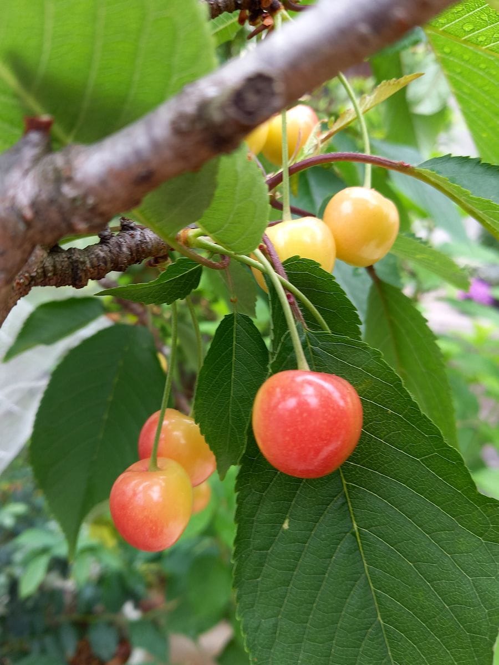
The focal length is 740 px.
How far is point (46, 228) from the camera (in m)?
0.104
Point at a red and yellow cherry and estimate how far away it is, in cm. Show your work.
Position in the image: (306, 421)
Opposite edges: (253, 411), (360, 433)
Span in pixels = √((360 − 253)² + (433 − 411)²) = 109 px
Real span ≈ 2.0 cm
Distance = focal length × real span / span in pixels = 740 × 2.0 / 109 = 13.6 cm
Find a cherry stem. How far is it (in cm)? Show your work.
Position in the image: (166, 388)
Opposite edges: (153, 469), (176, 300)
Span in pixels = √((176 − 153)² + (469 − 300)²) = 171 px
Real span ≈ 3.9 cm
Distance = focal length × real span / span in pixels = 740 × 3.9 / 171 = 16.9 cm
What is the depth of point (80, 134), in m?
0.115
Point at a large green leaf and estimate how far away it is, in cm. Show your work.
Position in the image: (93, 421)
Opposite edges: (56, 516), (132, 327)
Span in pixels = √((132 − 56)² + (516 − 327)²) = 204 px
Real span ≈ 6.5 cm
Distance = focal length × real span / span in pixels = 740 × 6.5 / 204 = 23.6 cm
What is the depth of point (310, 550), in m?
0.152
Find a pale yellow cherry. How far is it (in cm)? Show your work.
Position in the image: (301, 243)
Opposite edges: (251, 268), (332, 237)
Span in pixels = √((332 − 251)² + (268 − 237)²) = 87 px
Real span ≈ 1.9 cm
Distance = focal length × real span / span in pixels = 740 × 1.9 / 87 = 16.2 cm
